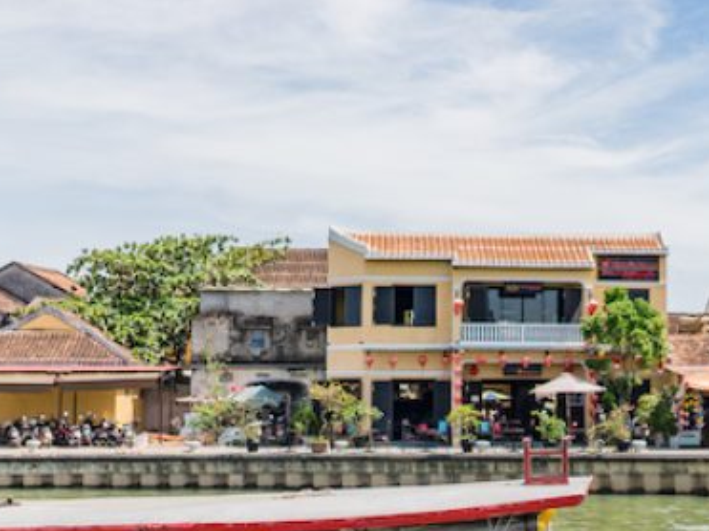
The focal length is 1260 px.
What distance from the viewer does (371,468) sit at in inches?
1188

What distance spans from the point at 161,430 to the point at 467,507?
106ft

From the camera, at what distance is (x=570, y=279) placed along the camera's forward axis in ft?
113

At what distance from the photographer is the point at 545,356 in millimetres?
34470

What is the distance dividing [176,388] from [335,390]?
9.04 metres

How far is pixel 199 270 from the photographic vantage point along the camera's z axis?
4568cm

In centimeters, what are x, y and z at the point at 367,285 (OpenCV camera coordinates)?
(40, 57, 3523)

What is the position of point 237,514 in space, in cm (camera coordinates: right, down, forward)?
(-89, 193, 986)

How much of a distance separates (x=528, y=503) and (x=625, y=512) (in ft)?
54.8

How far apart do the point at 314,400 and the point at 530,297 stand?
6941 millimetres

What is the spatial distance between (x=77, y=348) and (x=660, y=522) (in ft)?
72.2

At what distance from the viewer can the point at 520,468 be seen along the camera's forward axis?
92.5ft

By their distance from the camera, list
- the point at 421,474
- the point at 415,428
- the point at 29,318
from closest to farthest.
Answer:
the point at 421,474, the point at 415,428, the point at 29,318

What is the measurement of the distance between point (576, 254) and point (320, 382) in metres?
8.44

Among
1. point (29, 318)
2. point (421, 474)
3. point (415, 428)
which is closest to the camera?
point (421, 474)

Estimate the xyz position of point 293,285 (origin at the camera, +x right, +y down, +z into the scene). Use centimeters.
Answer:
(-206, 71, 4397)

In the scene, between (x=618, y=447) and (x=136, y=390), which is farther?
(x=136, y=390)

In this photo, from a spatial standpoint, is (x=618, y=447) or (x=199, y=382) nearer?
(x=618, y=447)

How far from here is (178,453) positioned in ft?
106

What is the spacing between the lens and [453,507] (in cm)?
968

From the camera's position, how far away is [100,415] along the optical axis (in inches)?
1541

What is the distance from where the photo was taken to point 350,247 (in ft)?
116

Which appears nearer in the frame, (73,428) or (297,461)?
(297,461)
